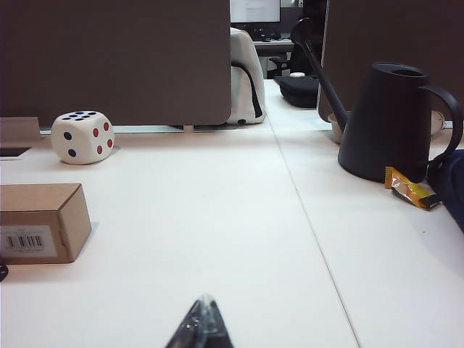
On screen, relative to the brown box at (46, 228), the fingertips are lower.
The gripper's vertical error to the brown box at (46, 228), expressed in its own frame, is 0.15 meters down.
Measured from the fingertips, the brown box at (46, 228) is 0.31 meters away.
